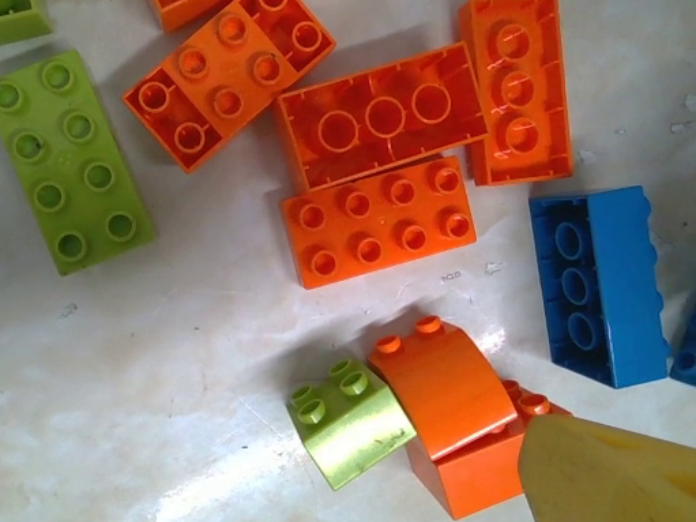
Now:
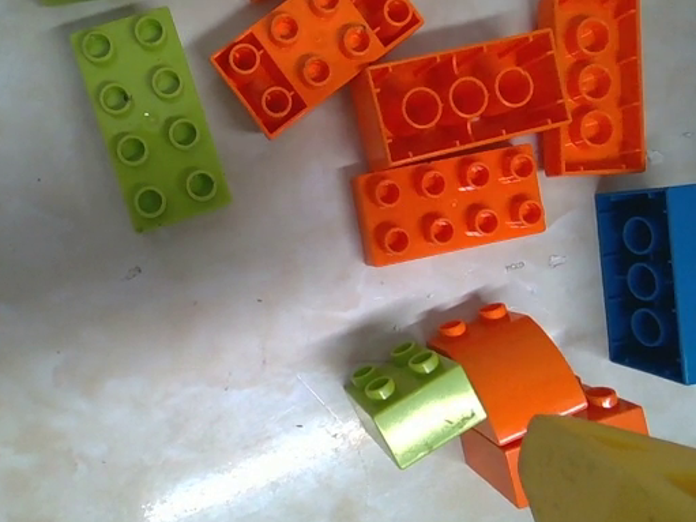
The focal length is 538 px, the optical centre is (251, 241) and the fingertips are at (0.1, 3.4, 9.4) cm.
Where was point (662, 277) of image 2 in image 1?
[591, 283]
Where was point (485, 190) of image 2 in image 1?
[411, 206]
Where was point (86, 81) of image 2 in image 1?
out of view
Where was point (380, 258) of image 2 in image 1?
[310, 280]
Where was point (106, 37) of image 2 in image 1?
[14, 86]
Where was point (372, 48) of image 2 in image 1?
[283, 75]
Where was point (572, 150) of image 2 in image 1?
[500, 159]
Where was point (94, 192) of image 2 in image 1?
[24, 235]
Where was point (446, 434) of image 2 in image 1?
[376, 453]
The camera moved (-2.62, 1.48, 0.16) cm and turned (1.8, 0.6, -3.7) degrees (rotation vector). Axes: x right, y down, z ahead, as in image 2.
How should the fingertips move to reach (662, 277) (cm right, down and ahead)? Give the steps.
In image 1: (591, 283)
Lens distortion: small
Corrected for the turn = (591, 283) rotated by (-1.8, -0.6, 3.7) degrees = (580, 321)
Parallax in x = 580 - 662 = -82 px
Pixels from centre = 580 - 251 = 329 px
Depth = (focal length * move right - pixels from centre * move ahead) / parallax = (538 * (-2.62) - 329 * 0.16) / (-82) = (-1409.56 - 52.64) / (-82) = -1462.2 / (-82) = 17.8 cm
Right of the camera ≈ 13.8 cm
Down from the camera ≈ 1.2 cm
Offset = (right, down, depth) - fingertips = (13.8, 1.2, 17.8) - (0.1, 3.4, 9.4) = (13.7, -2.2, 8.4) cm
Would closing now pinch that exact spot? no
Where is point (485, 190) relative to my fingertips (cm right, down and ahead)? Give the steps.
In image 1: (411, 206)
Lens distortion: small
Corrected for the turn = (411, 206) rotated by (-1.8, -0.6, 3.7) degrees = (406, 233)
Parallax in x = 406 - 485 = -79 px
Pixels from centre = 406 - 251 = 155 px
Depth = (focal length * move right - pixels from centre * move ahead) / parallax = (538 * (-2.62) - 155 * 0.16) / (-79) = (-1409.56 - 24.8) / (-79) = -1434.36 / (-79) = 18.2 cm
Right of the camera = (x - centre x) * depth / focal length = (485 - 251) * 18.2 / 538 = 7.9 cm
Down from the camera = (y - centre y) * depth / focal length = (190 - 241) * 18.2 / 538 = -1.7 cm
Offset = (right, down, depth) - fingertips = (7.9, -1.7, 18.2) - (0.1, 3.4, 9.4) = (7.8, -5.1, 8.8) cm
Would closing now pinch that exact spot? no
